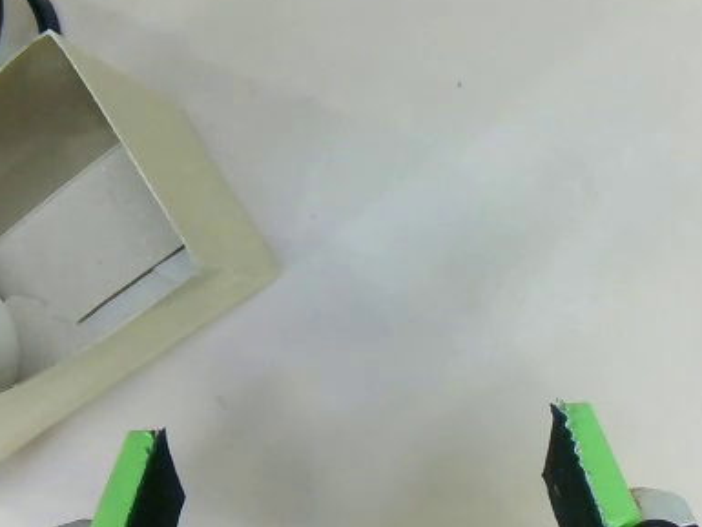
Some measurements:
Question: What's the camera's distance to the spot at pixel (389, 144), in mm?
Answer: It's about 246 millimetres away.

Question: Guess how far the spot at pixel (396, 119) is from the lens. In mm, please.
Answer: It's 246 millimetres away.

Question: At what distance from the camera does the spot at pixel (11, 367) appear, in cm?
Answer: I'd say 25.4 centimetres.

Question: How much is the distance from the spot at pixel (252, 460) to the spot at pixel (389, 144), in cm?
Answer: My estimate is 13.1 centimetres.

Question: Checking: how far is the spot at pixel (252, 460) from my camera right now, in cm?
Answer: Depth: 24.6 centimetres.

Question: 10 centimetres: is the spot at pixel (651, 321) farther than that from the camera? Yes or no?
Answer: yes

